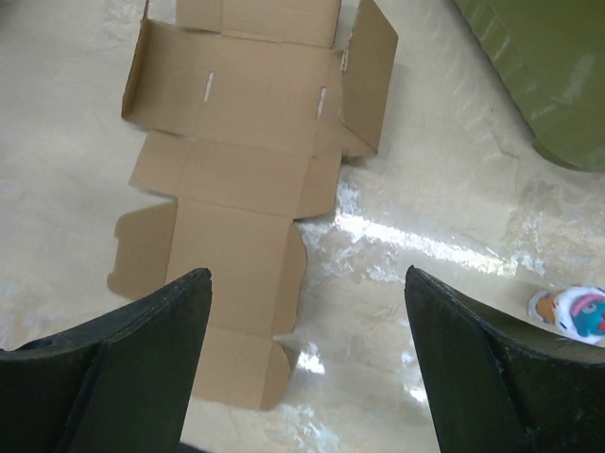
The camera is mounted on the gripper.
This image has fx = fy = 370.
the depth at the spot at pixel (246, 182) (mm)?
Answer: 326
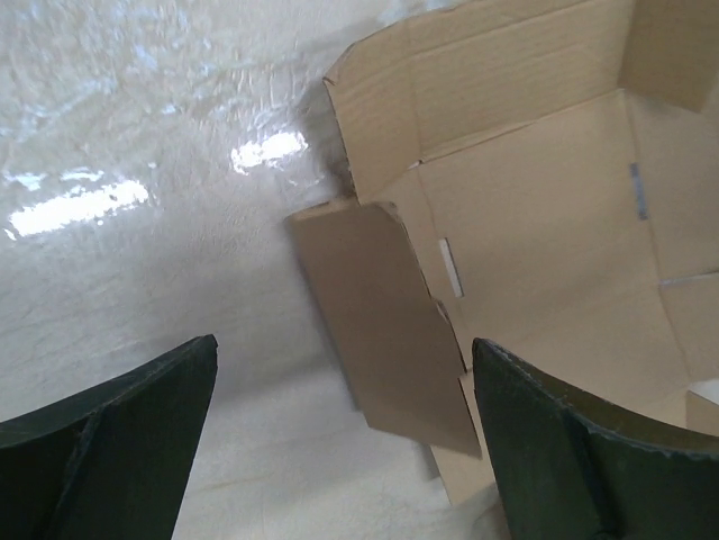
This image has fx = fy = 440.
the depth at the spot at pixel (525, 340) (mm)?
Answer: 226
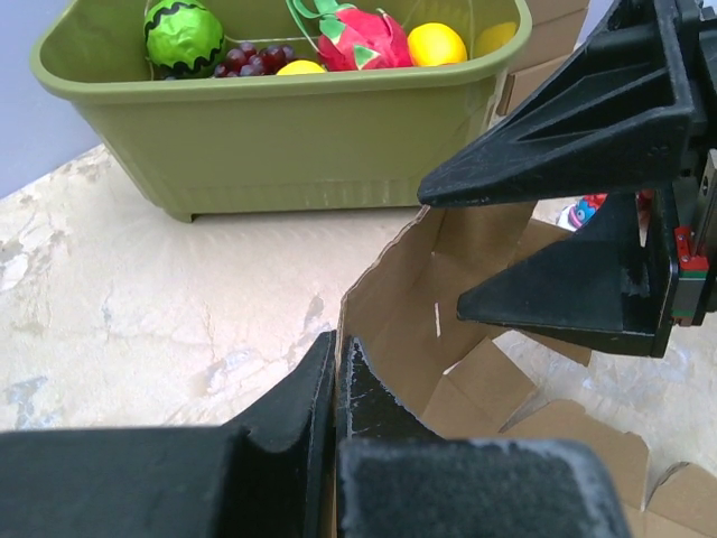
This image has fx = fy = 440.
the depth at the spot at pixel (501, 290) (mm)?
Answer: 204
